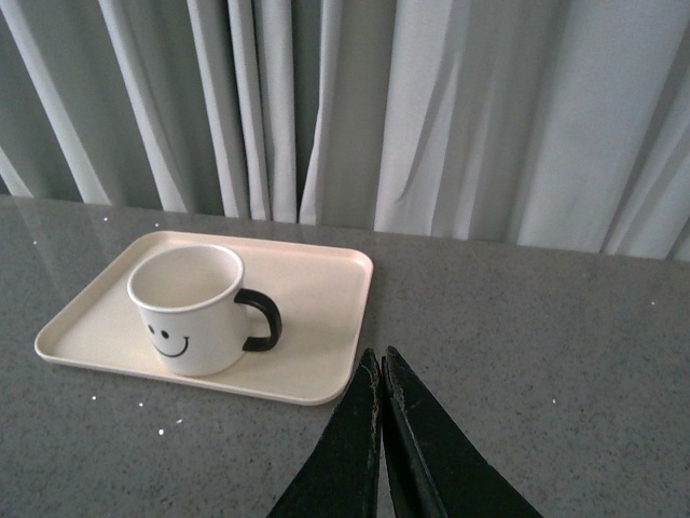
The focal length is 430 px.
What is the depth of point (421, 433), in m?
0.071
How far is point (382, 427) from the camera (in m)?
0.088
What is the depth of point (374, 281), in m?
0.505
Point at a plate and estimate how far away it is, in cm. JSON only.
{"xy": [317, 285], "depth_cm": 49.5}
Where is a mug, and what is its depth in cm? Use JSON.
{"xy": [190, 326], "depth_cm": 34.0}
